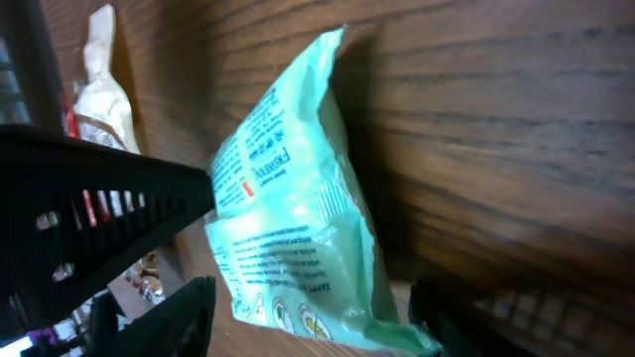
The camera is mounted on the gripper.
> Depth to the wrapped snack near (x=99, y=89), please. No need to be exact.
22 centimetres
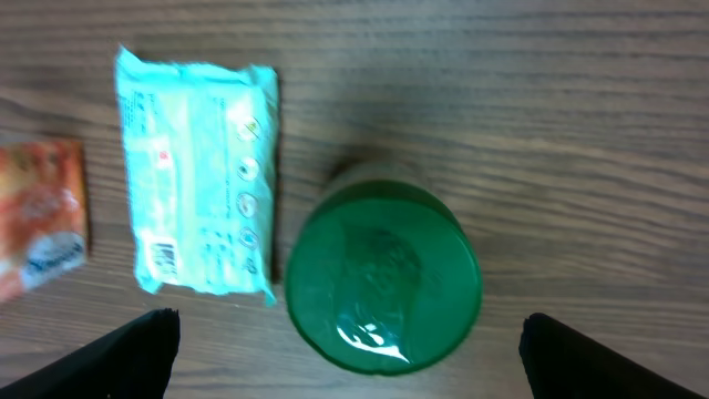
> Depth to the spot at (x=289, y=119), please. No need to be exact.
19 centimetres
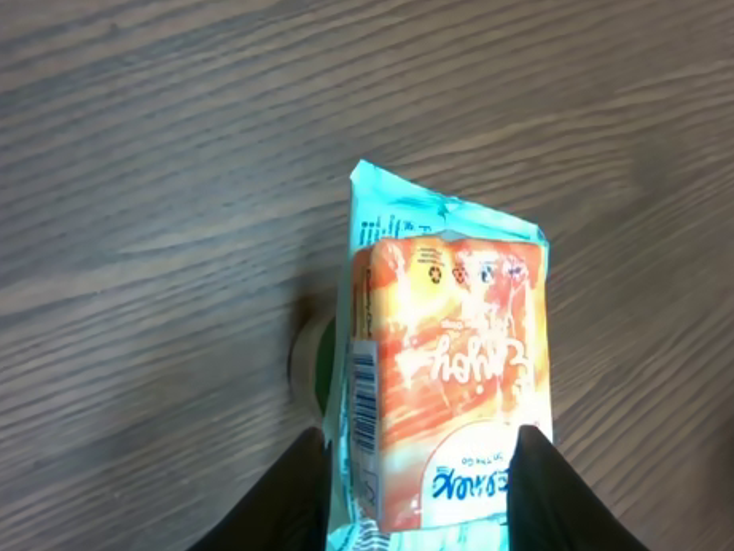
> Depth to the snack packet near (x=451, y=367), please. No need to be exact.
13 centimetres
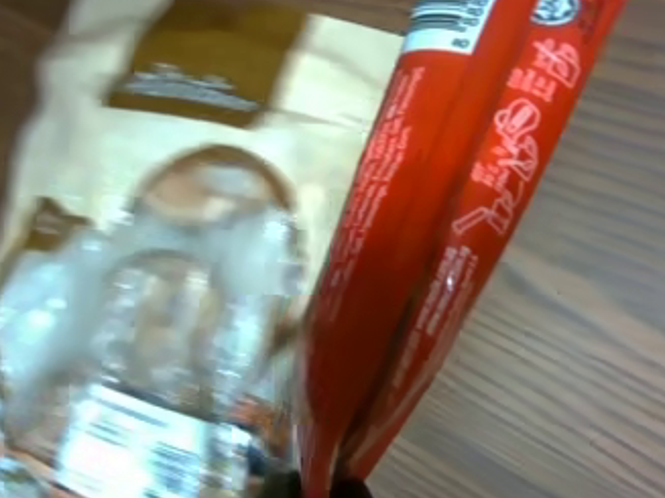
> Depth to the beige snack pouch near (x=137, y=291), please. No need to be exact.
24 centimetres
